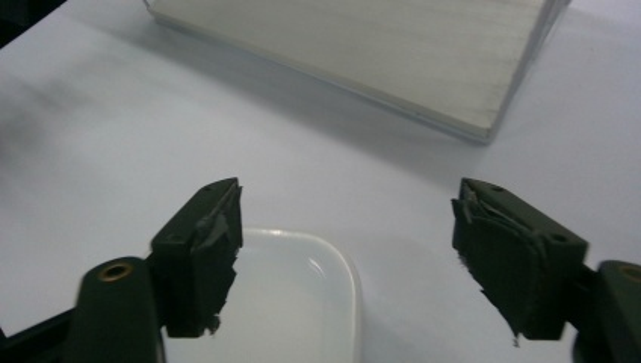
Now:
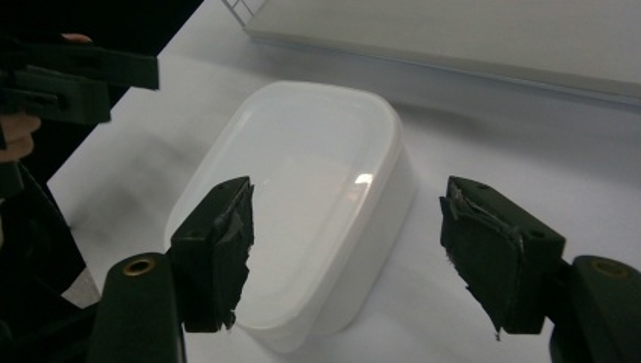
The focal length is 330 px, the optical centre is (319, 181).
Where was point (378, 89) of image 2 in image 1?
[261, 84]
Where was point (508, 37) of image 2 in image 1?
[353, 58]
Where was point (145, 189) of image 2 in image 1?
[24, 151]
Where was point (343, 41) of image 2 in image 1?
[236, 39]
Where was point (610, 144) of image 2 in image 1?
[401, 141]
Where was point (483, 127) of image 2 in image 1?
[329, 122]
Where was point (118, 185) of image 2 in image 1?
out of view
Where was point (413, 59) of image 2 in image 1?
[289, 64]
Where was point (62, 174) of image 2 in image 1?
out of view
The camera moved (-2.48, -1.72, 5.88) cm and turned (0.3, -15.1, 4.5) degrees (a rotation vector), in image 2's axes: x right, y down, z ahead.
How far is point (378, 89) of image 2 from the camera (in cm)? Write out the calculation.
Same point in image 1: (261, 84)
Lens distortion: small
Corrected for the turn = (261, 84) rotated by (-0.3, 15.1, -4.5) degrees = (341, 89)
Parallax in x = 341 - 378 = -37 px
Pixels from centre = 341 - 319 = 22 px
Depth = (focal length · move right - pixels from centre · move ahead) / parallax = (330 · (-2.48) - 22 · 5.88) / (-37) = (-818.4 - 129.36) / (-37) = -947.76 / (-37) = 25.6 cm
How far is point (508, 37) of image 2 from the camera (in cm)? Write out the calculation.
Same point in image 1: (353, 58)
Lens distortion: small
Corrected for the turn = (353, 58) rotated by (-0.3, 15.1, -4.5) degrees = (435, 47)
Parallax in x = 435 - 508 = -73 px
Pixels from centre = 435 - 319 = 116 px
Depth = (focal length · move right - pixels from centre · move ahead) / parallax = (330 · (-2.48) - 116 · 5.88) / (-73) = (-818.4 - 682.08) / (-73) = -1500.48 / (-73) = 20.6 cm
